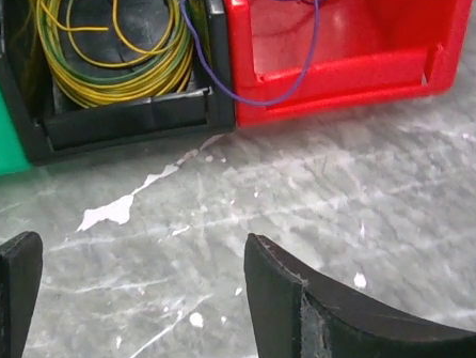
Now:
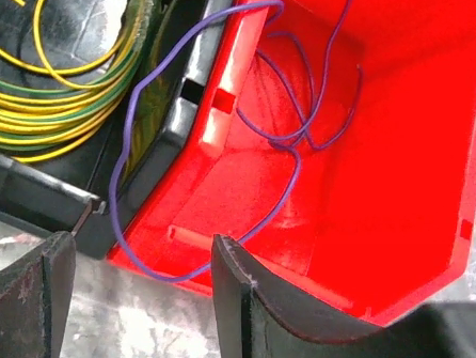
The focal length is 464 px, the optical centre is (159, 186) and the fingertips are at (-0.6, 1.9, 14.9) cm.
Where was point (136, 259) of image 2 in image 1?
[248, 101]
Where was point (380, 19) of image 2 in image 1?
out of view
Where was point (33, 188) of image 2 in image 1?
[170, 105]
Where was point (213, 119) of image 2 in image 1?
out of view
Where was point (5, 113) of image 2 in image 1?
[135, 90]
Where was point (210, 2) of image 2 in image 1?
out of view
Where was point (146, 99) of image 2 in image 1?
[189, 9]
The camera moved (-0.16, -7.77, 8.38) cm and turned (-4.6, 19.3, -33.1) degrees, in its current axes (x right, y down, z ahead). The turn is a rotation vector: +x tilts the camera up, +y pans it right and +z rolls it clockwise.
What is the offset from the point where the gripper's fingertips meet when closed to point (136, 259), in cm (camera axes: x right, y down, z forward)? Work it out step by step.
In image 1: (248, 101)
Lens distortion: small
Without the rotation = (248, 101) rotated by (4.6, -19.3, 33.1) degrees = (141, 84)
Disparity in y = 84 - 259 = -175 px
Pixels from centre = 84 - 186 = -102 px
Depth = (focal length · move down - pixels from centre · move ahead) / disparity = (464 · (-7.77) - (-102) · 8.38) / (-175) = (-3605.28 - (-854.76)) / (-175) = -2750.52 / (-175) = 15.7 cm
Right of the camera = (x - centre x) · depth / focal length = (136 - 159) · 15.7 / 464 = -0.8 cm
Down from the camera = (y - centre y) · depth / focal length = (259 - 186) · 15.7 / 464 = 2.5 cm
Offset = (right, down, depth) - fingertips = (-0.8, 2.5, 15.7) - (-0.6, 1.9, 14.9) = (-0.2, 0.6, 0.8) cm
Would closing now pinch that exact spot? maybe
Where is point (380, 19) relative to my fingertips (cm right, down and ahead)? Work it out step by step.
In image 1: out of view, so can't triangulate
Depth by eye ≈ 24.1 cm
Right of the camera = (x - centre x) · depth / focal length = (380 - 159) · 24.1 / 464 = 11.5 cm
Down from the camera = (y - centre y) · depth / focal length = (19 - 186) · 24.1 / 464 = -8.7 cm
Offset = (right, down, depth) - fingertips = (11.5, -8.7, 24.1) - (-0.6, 1.9, 14.9) = (12.1, -10.6, 9.2) cm
Would closing now pinch that exact spot? no
